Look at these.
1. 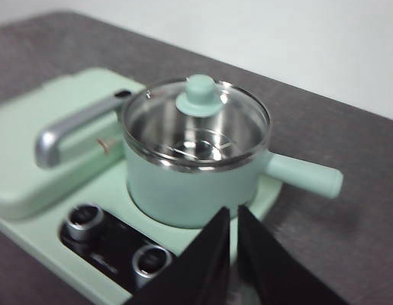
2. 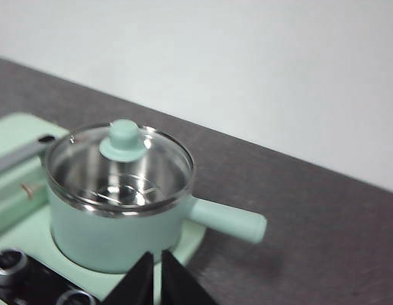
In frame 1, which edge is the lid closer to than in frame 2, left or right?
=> right
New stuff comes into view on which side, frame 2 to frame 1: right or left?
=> left
